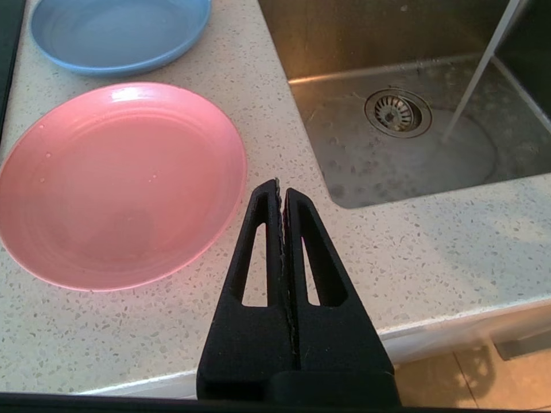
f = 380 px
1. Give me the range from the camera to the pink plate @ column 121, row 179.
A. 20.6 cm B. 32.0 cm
B
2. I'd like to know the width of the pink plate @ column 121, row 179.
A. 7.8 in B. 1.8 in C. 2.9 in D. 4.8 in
A
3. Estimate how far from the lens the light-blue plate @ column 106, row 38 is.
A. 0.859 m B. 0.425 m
B
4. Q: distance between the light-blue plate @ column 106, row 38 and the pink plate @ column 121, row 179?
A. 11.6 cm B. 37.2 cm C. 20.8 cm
C
